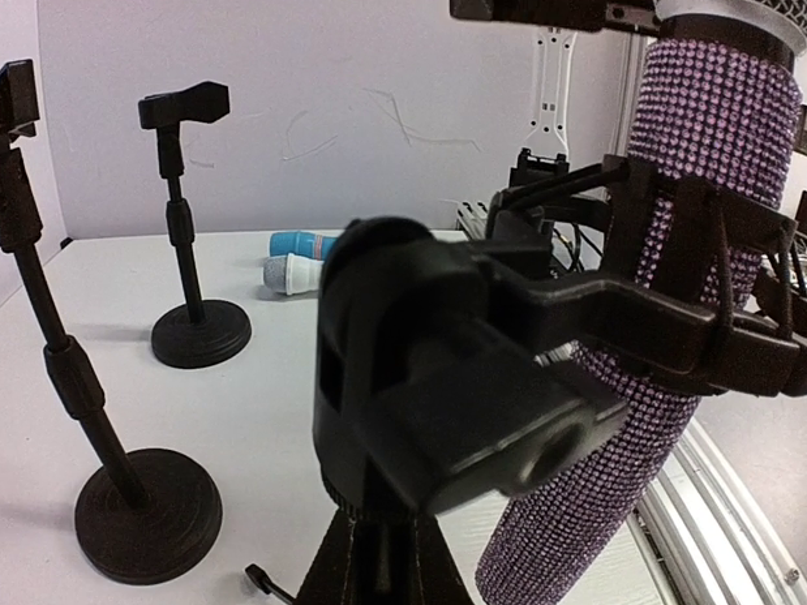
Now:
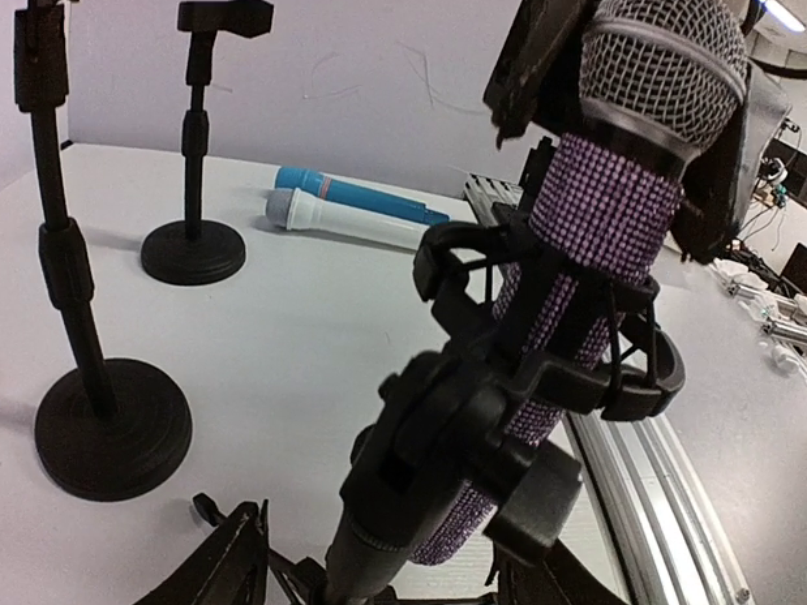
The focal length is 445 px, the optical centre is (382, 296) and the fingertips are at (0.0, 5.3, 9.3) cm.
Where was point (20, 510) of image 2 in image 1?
[73, 602]
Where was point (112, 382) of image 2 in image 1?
[139, 474]
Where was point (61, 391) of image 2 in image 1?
[94, 489]
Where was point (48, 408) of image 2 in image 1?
[85, 506]
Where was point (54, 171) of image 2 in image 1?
[46, 301]
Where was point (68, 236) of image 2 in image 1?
[71, 354]
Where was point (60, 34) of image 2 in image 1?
[23, 176]
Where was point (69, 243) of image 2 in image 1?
[73, 360]
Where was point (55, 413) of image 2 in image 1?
[91, 510]
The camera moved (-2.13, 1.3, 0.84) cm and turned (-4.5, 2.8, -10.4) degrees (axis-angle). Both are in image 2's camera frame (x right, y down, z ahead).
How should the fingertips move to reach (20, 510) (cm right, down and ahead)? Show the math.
Match in image 1: (73, 602)
Lens distortion: too large to triangulate
Depth ≈ 17.9 cm
Right of the camera ≈ -21.3 cm
Down from the camera ≈ 12.6 cm
From the fingertips = (right, down, depth) - fingertips = (-21.3, 12.6, 17.9) - (0.0, 5.3, 9.3) = (-21.3, 7.3, 8.6) cm
Between the fingers? no
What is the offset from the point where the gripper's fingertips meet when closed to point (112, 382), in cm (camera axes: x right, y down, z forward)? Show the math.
Match in image 1: (139, 474)
Lens distortion: too large to triangulate
Depth ≈ 25.8 cm
Right of the camera ≈ -18.2 cm
Down from the camera ≈ 5.8 cm
From the fingertips = (right, down, depth) - fingertips = (-18.2, 5.8, 25.8) - (0.0, 5.3, 9.3) = (-18.2, 0.5, 16.5) cm
Between the fingers? no
